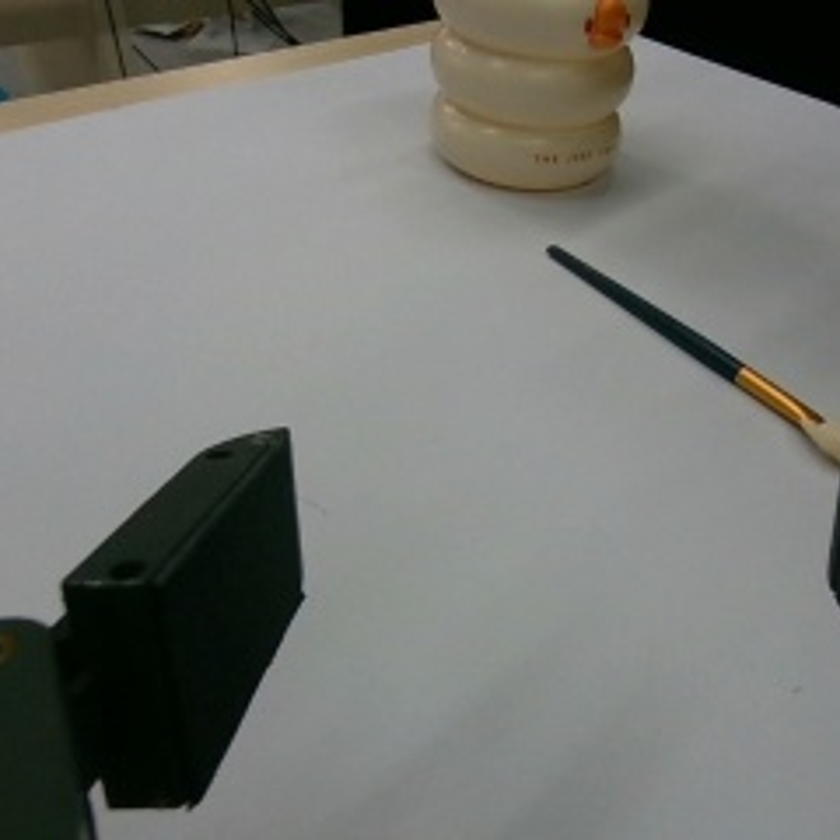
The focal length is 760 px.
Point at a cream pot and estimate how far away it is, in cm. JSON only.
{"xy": [530, 96], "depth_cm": 34.4}
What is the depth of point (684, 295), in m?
0.33
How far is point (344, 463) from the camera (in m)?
0.23
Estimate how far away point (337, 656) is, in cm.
18.6
